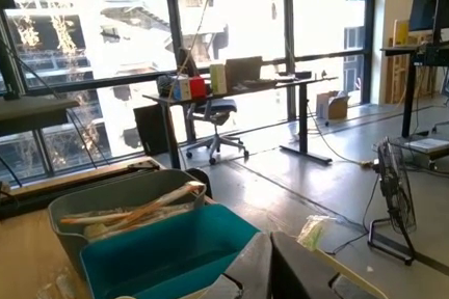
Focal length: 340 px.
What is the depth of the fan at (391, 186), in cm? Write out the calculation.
Actual size ≈ 59.7 cm
Endpoints: (391, 145), (391, 255)
Apparent size = 255 - 145 = 110 px
Depth = focal length × actual size / apparent size = 340 × 59.7 / 110 = 184.5 cm
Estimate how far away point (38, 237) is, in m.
0.553
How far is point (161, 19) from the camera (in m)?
3.439
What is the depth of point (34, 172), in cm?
337.7
